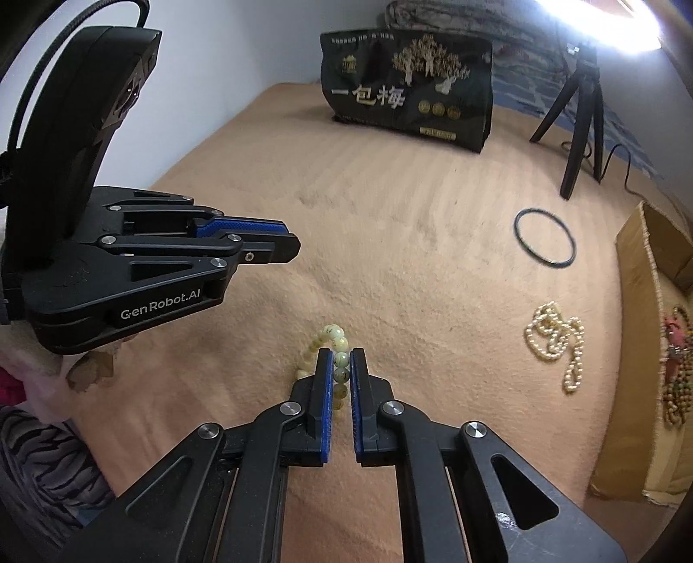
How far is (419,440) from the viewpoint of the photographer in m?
0.062

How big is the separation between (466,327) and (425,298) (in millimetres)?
36

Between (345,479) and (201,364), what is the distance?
0.451 feet

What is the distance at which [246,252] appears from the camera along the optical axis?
0.129 m

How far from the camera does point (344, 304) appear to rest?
0.623ft

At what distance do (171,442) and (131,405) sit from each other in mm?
65

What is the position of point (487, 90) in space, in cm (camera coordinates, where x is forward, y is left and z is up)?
(20.0, -16.3, 21.8)

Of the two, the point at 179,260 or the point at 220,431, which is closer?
the point at 220,431

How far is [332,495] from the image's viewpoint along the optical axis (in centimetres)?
12.5

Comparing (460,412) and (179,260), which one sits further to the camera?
(460,412)

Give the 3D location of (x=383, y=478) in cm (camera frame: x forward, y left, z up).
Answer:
(12.6, -2.5, -11.2)

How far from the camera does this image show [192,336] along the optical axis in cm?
20.0

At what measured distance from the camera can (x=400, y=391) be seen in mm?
152

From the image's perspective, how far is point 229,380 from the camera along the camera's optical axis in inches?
6.90

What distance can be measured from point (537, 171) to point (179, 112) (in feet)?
1.930

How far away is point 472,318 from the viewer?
167 mm

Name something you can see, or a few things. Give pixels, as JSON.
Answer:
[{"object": "bracelet", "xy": [331, 336]}]

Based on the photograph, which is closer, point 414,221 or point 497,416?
point 497,416
